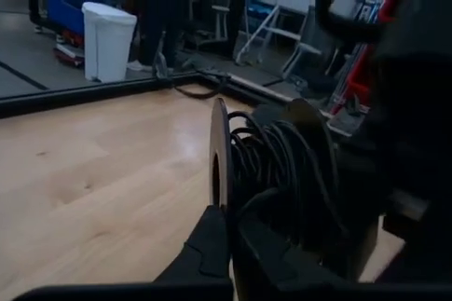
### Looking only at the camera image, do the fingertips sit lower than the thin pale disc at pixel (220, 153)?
yes

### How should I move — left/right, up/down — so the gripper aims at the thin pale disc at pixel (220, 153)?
left: 0.4 cm, then up: 2.2 cm

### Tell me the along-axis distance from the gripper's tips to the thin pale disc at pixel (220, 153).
roughly 1.4 cm

